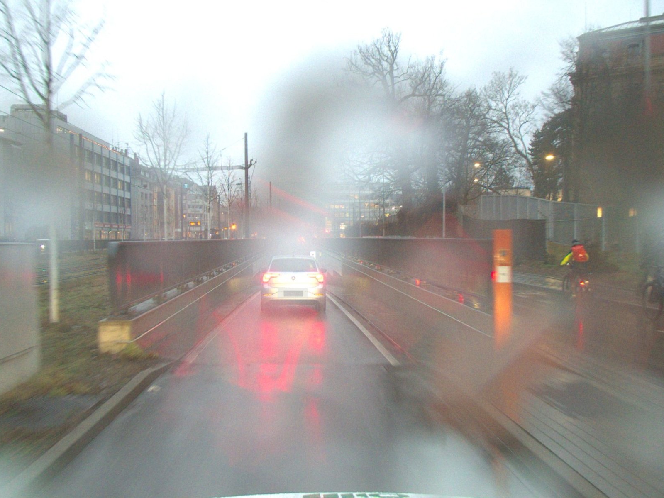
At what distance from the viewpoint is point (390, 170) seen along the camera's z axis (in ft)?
226

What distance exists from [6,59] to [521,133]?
5360cm

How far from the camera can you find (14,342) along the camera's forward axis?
6.33m

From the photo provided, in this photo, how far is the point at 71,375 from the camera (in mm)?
7193

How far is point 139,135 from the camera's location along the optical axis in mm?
19817

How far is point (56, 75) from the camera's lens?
34.9 feet

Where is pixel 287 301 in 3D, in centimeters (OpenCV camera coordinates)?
(-110, 122, 1637)

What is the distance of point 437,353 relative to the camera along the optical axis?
31.0 ft

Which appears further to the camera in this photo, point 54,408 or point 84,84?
point 84,84

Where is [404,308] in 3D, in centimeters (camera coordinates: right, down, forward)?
(177, 140, 1659)

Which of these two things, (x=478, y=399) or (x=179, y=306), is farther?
(x=179, y=306)

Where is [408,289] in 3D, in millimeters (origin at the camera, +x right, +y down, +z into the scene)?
(1807, 911, 15848)

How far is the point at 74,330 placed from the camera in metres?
10.1

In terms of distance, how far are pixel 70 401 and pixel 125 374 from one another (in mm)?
919

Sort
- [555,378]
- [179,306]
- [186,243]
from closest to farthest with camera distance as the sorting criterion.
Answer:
[555,378] < [179,306] < [186,243]

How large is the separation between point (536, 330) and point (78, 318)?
7218mm

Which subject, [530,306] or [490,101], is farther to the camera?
[490,101]

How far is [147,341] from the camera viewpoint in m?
9.59

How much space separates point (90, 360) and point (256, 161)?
49229 millimetres

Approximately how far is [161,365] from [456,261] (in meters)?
6.28

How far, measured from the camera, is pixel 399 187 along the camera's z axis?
68.7 meters

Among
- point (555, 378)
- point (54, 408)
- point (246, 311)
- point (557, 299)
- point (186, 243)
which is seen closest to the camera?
point (54, 408)

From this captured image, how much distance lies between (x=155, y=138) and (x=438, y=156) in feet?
165
